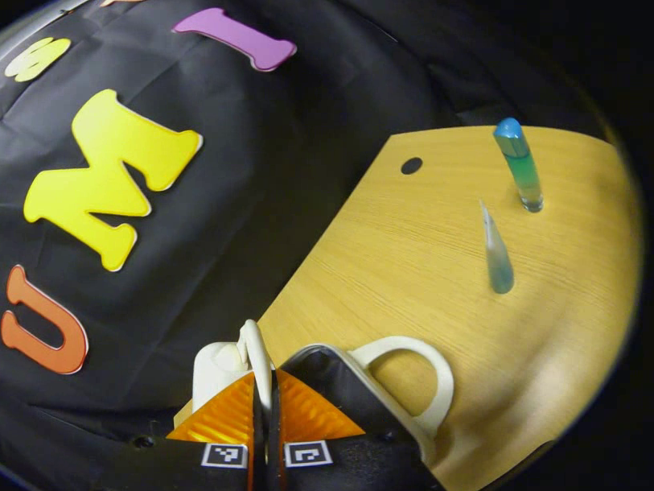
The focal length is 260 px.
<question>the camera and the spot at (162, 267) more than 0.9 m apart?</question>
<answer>no</answer>
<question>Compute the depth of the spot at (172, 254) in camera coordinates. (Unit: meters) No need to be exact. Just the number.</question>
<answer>0.43</answer>
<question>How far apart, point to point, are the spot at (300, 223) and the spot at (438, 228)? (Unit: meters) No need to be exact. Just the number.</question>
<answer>0.29</answer>
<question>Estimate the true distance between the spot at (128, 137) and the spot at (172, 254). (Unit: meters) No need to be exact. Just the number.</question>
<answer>0.29</answer>
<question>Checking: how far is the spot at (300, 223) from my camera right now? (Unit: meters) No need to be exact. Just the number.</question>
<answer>0.54</answer>
